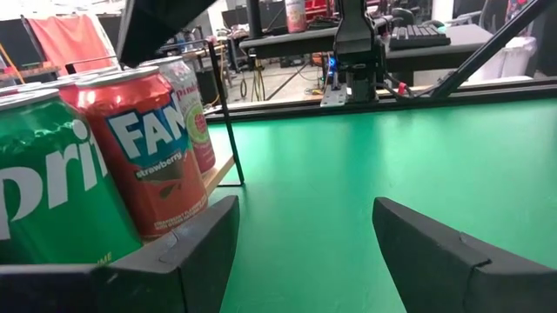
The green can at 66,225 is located 12 cm from the end effector's fingertips.
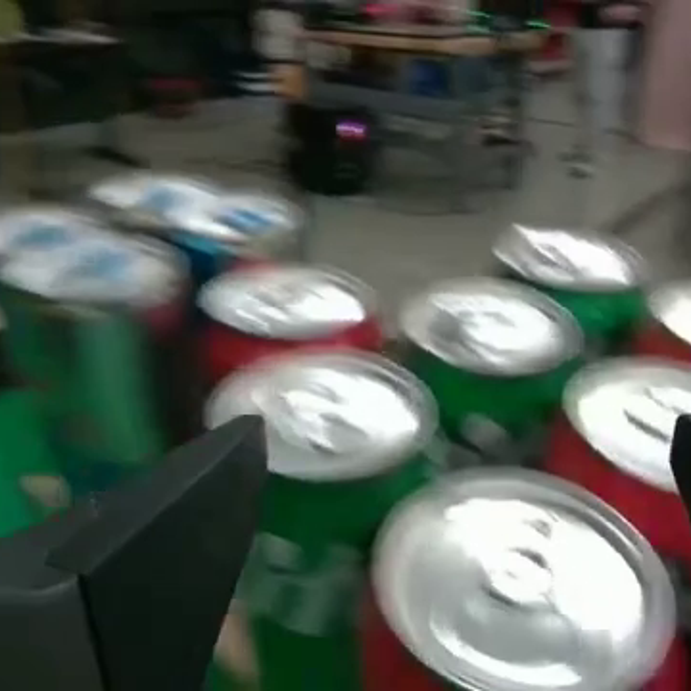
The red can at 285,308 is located 12 cm from the end effector's fingertips.
